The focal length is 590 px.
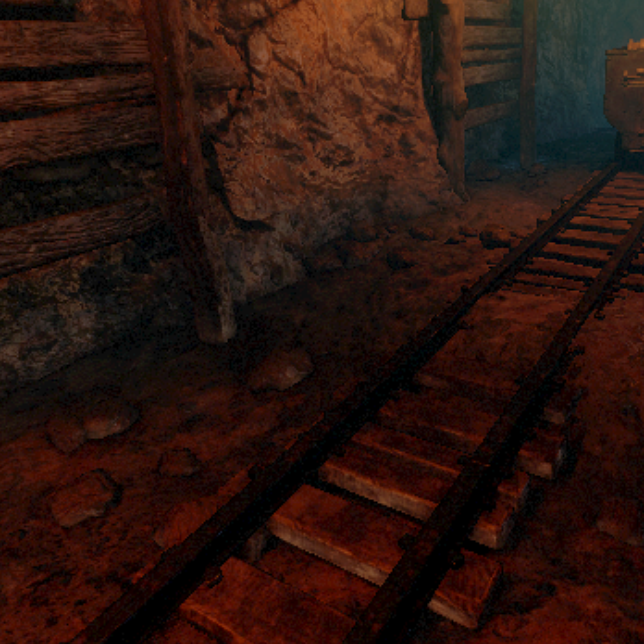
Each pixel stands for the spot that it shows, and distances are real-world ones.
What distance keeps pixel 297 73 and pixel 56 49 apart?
86.3 inches

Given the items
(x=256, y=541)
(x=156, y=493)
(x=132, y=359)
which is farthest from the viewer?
(x=132, y=359)

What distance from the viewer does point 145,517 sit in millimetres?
2823

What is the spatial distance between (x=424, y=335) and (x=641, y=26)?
1488cm

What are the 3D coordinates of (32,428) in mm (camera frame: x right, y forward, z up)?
(-1467, 3490, -515)

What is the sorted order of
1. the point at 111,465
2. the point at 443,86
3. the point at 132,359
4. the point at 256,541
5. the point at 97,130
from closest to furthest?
1. the point at 256,541
2. the point at 111,465
3. the point at 97,130
4. the point at 132,359
5. the point at 443,86

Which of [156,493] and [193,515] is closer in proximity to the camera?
[193,515]

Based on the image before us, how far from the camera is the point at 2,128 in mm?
3217

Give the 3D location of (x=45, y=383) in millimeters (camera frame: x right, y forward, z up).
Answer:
(-1673, 4113, -340)

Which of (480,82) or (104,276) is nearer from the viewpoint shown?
(104,276)

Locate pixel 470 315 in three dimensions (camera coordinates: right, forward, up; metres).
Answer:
(0.96, 3.70, 0.05)

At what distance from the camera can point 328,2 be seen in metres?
5.13

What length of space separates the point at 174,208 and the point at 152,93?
2.39ft

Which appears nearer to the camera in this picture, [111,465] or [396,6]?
[111,465]

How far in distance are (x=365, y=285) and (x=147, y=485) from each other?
2381 mm

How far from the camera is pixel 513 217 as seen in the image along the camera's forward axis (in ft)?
20.0

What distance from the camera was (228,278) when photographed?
14.0ft

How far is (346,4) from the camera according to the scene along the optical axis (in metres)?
5.40

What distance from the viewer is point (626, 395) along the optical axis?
289 centimetres

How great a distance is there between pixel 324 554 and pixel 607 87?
6227 mm

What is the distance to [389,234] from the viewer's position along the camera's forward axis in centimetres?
599

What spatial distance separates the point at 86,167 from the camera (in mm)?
4012

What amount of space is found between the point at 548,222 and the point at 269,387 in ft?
9.46
